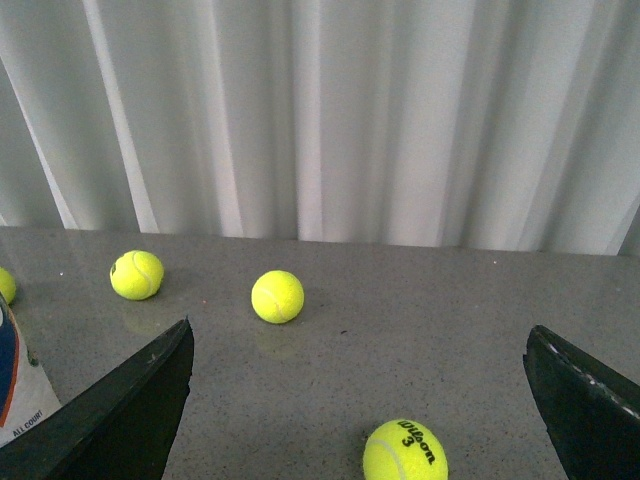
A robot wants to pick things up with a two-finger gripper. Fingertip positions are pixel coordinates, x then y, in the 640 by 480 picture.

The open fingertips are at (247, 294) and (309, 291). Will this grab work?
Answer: Yes

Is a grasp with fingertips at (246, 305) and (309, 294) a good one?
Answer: Yes

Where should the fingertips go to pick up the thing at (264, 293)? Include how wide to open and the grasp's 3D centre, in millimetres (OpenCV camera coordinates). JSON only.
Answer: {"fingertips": [[247, 301], [308, 297]], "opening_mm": 80, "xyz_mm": [-56, 71, 522]}

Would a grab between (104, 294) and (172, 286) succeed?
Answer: No

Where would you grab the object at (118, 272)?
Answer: [[107, 281], [165, 273]]

